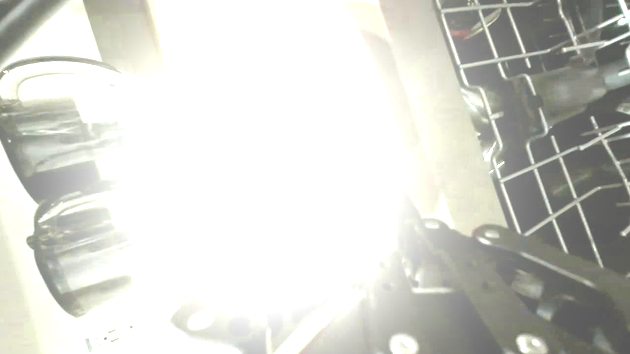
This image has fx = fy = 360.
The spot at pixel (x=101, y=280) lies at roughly 0.529 m from the camera.
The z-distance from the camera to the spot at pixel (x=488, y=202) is 0.197 m.
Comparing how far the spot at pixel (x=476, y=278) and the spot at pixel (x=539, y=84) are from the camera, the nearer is the spot at pixel (x=476, y=278).
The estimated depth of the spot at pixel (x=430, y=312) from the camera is 0.088 m.
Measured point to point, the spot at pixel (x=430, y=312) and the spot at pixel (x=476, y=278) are 0.016 m apart.
